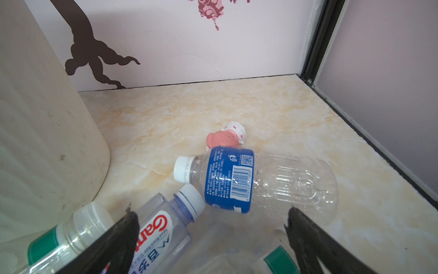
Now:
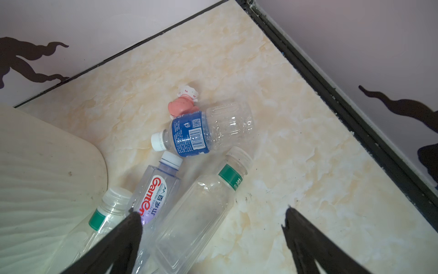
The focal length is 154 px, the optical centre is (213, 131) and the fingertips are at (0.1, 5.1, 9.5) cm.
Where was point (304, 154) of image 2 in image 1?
out of view
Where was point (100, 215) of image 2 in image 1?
[53, 241]
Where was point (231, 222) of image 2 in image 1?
out of view
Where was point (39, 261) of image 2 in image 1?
out of view
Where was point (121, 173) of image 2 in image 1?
[117, 191]
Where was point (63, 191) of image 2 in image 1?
[37, 175]
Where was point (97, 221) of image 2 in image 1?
[42, 249]
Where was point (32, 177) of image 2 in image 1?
[17, 132]
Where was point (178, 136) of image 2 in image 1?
[215, 168]
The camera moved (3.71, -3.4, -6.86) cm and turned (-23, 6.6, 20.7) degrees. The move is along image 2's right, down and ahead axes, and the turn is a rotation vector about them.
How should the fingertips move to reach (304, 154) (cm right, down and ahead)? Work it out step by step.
Match in image 1: out of view, so can't triangulate
Estimated depth ≈ 24.7 cm
Right of the camera ≈ 14.7 cm
Down from the camera ≈ 3.4 cm
From the fingertips = (right, down, depth) − fingertips = (14.7, 3.4, 24.7) − (0.1, 5.1, 9.5) = (14.6, -1.7, 15.2) cm
Is that point where the fingertips would close? no
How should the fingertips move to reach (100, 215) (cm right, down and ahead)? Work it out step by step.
Match in image 1: (53, 241)
Lens distortion: small, but non-square pixels can throw off triangulation
Estimated depth ≈ 21.9 cm
Right of the camera ≈ -16.2 cm
Down from the camera ≈ 11.2 cm
From the fingertips = (right, down, depth) − fingertips = (-16.2, 11.2, 21.9) − (0.1, 5.1, 9.5) = (-16.3, 6.1, 12.4) cm
Is that point where the fingertips would close? no
